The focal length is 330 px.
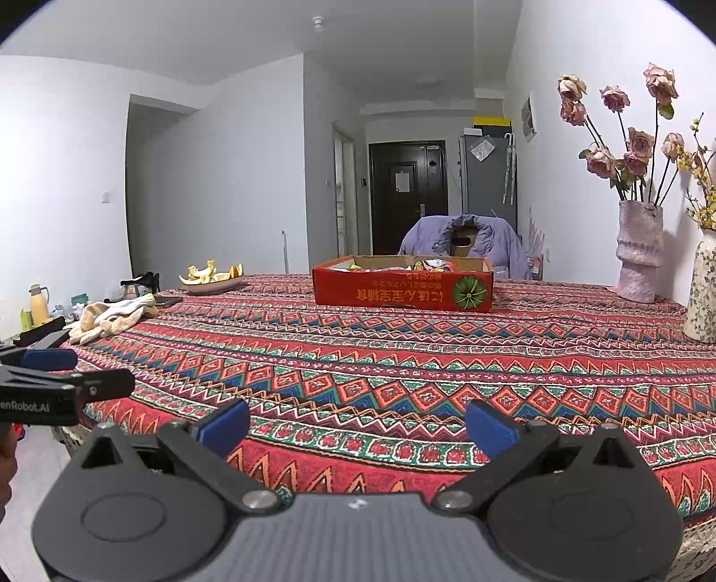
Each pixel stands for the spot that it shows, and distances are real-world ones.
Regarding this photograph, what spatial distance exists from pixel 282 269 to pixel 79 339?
9.335ft

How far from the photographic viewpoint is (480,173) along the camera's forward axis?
2834 mm

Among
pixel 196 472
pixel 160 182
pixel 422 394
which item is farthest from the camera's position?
pixel 160 182

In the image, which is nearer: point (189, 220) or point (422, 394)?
point (422, 394)

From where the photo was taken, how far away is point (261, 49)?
2292mm

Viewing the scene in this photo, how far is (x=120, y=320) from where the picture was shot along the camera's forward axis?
0.518 m

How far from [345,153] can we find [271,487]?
452.6 cm

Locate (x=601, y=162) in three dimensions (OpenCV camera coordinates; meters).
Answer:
(0.485, -0.324, 0.479)

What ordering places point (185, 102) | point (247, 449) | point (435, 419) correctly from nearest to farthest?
point (247, 449)
point (435, 419)
point (185, 102)

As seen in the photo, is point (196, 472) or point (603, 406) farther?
point (603, 406)

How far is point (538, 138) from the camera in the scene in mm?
1790

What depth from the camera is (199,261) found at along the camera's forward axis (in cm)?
346.0

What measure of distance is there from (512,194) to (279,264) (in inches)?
94.74

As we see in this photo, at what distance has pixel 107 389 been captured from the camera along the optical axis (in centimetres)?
15.3

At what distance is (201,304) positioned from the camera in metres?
0.683

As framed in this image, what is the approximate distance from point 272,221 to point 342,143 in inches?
65.42

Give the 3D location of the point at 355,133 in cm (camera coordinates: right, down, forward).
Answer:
(-5.6, -266.8, 414.7)

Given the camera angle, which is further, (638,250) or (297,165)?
(297,165)

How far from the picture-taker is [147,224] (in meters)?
3.535

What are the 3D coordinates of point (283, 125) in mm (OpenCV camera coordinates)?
(-735, -1915, 2758)

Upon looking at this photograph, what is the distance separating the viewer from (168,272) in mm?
3639

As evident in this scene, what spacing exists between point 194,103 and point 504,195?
350.4 cm

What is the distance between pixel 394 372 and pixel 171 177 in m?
4.111
